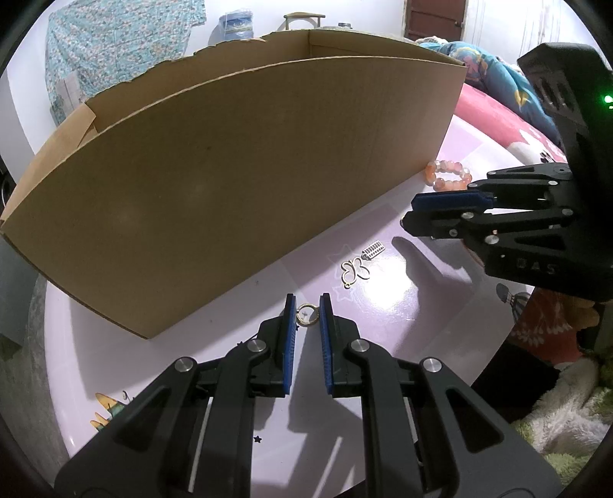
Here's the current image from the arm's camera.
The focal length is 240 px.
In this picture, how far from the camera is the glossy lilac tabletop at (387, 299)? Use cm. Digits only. 13.2
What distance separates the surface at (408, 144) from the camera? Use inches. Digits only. 5.7
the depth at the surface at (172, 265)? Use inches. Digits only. 3.5
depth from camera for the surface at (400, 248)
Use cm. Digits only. 15.3
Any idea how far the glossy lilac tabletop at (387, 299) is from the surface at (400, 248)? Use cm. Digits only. 4.0
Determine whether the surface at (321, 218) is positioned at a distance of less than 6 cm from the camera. No
